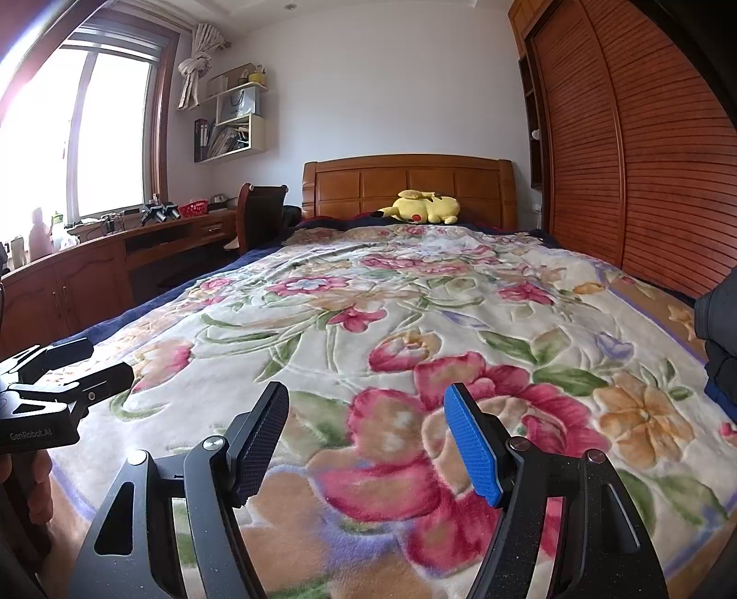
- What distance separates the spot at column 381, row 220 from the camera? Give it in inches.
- 60.0 inches
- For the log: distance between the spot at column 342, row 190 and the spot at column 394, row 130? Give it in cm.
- 54.3 centimetres
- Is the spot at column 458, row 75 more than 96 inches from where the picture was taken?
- no
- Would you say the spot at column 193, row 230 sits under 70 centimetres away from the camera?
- no
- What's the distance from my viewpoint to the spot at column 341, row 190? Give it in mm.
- 1739 millimetres
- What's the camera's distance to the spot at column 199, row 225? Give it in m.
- 1.428 metres
